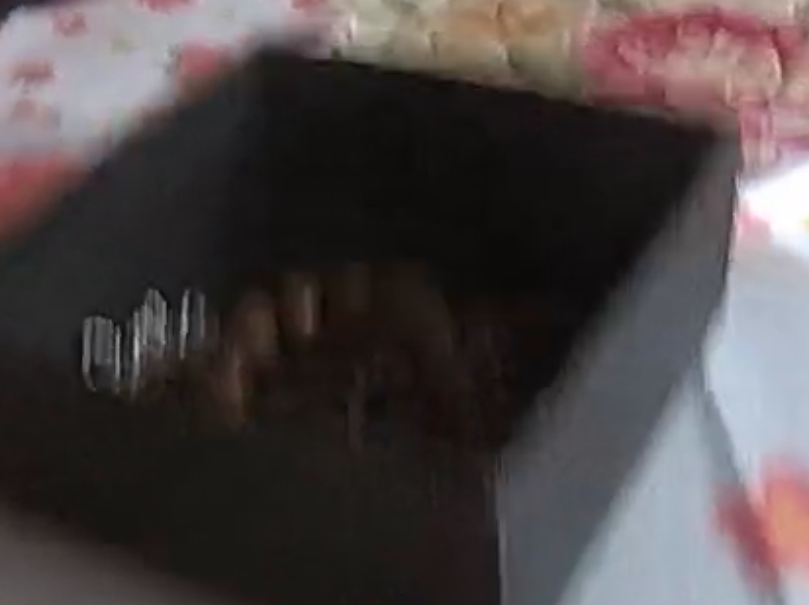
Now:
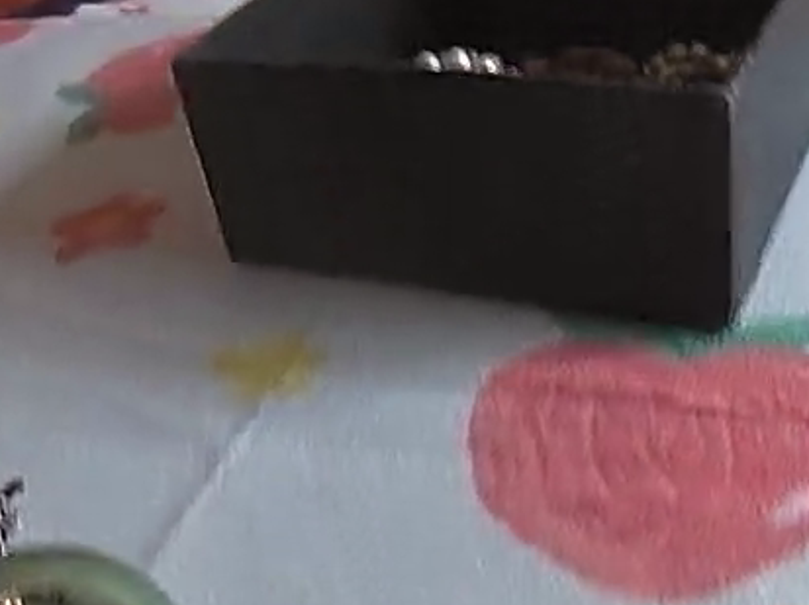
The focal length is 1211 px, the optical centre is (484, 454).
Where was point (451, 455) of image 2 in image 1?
out of view
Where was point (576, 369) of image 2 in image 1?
out of view
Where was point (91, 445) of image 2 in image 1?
out of view
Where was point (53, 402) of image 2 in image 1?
out of view
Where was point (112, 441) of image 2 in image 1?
out of view
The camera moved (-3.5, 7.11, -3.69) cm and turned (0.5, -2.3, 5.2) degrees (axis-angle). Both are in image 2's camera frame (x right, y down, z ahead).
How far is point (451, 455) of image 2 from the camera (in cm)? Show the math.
In image 1: out of view, so can't triangulate
Depth ≈ 23.2 cm
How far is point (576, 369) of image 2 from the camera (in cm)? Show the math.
In image 1: out of view, so can't triangulate
Depth ≈ 24.6 cm
